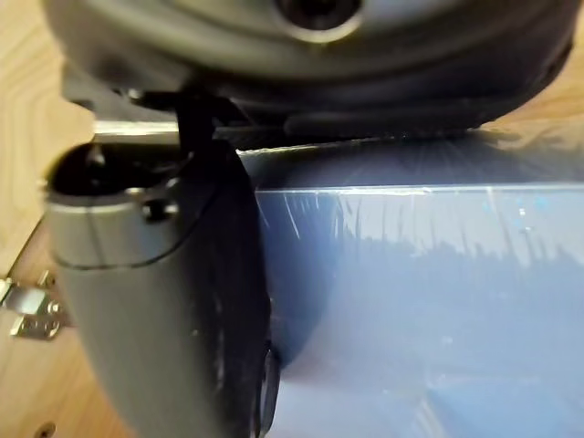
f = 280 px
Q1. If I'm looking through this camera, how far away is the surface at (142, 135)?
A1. Approximately 5.5 centimetres.

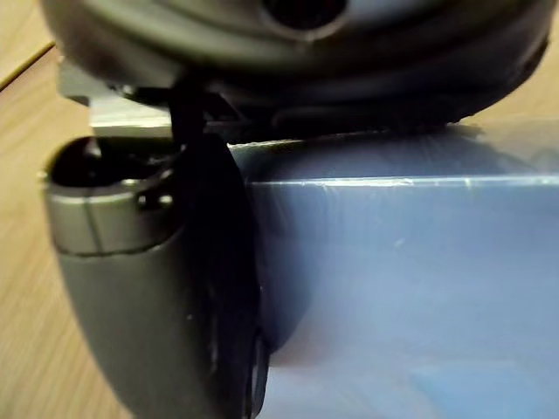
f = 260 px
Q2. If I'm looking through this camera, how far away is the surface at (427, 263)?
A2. Approximately 7.5 centimetres.

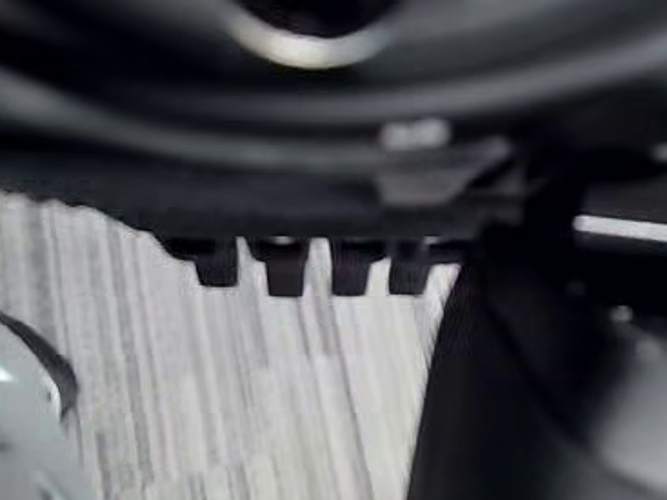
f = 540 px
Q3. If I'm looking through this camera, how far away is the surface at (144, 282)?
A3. Approximately 54.8 centimetres.

